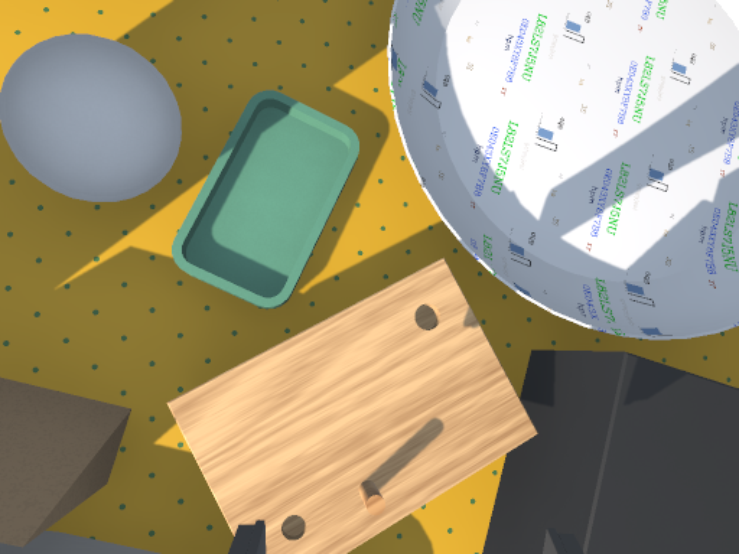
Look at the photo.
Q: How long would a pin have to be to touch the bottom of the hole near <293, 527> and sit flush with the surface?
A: 0.4 centimeters.
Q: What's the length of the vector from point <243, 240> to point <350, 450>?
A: 9.4 centimeters.
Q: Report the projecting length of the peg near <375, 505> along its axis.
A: 1.7 centimeters.
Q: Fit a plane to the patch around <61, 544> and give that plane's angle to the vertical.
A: 0°.
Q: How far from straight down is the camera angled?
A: 11°.
